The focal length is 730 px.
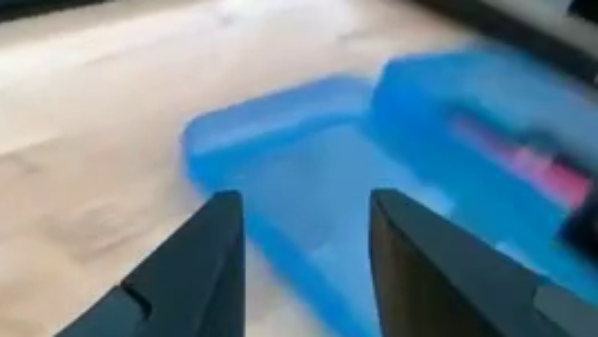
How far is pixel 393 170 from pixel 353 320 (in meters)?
0.130

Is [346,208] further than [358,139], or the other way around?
[358,139]

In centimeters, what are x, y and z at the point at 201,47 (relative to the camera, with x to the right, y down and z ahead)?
(-6.7, -8.2, 48.6)

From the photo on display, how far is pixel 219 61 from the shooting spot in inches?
18.76

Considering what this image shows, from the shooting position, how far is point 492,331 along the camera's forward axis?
2.73 inches

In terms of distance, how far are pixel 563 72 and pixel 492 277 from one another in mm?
609

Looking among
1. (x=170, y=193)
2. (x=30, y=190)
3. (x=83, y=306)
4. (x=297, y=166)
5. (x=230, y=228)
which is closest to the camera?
(x=230, y=228)

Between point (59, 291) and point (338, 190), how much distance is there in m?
0.158

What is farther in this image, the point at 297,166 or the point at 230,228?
the point at 297,166

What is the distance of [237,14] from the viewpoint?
1.805 feet

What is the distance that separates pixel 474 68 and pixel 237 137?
0.216 meters

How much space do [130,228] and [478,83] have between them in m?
0.292

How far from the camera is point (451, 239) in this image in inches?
3.51

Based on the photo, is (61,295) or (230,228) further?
(61,295)

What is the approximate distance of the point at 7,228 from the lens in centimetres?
29.7

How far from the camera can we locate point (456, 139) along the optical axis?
0.403 metres

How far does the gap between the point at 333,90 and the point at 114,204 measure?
0.157 metres

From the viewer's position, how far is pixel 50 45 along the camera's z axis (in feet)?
1.408

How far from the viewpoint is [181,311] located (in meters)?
0.070

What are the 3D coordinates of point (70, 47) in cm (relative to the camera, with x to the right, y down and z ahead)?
(-14.2, -7.4, 43.4)

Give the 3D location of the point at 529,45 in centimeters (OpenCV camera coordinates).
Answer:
(20.4, -11.0, 65.7)

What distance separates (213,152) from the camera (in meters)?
0.359

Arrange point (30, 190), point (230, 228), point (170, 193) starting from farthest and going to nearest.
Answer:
point (170, 193) → point (30, 190) → point (230, 228)
